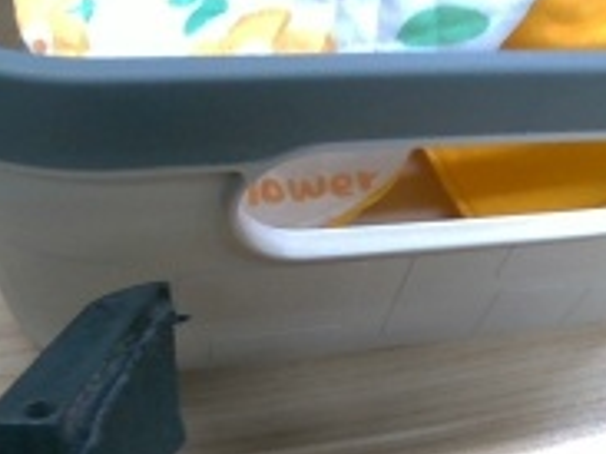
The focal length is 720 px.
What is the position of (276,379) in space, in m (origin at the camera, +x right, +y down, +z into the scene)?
(-0.006, 0.035, 0.164)

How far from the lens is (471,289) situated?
0.148 metres

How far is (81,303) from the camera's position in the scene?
0.117 metres

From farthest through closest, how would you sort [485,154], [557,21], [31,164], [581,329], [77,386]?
[581,329] > [485,154] > [557,21] > [31,164] > [77,386]

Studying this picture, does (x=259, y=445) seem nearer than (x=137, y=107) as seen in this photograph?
No

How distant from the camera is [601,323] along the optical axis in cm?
18.1

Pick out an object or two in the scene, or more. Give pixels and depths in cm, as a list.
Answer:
- slot handle [481,236]: 13.0 cm

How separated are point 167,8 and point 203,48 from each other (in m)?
0.015

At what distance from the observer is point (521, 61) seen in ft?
0.326

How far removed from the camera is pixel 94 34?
0.498 ft

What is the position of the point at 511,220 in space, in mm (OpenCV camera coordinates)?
(39, -1, 133)

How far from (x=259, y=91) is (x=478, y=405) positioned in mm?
105

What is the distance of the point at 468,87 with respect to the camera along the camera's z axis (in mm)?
99

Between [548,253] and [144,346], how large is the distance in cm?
8.6

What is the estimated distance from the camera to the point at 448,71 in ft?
0.317

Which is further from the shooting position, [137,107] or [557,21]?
[557,21]

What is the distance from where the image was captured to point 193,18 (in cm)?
14.5

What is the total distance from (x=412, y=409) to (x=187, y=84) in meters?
0.103
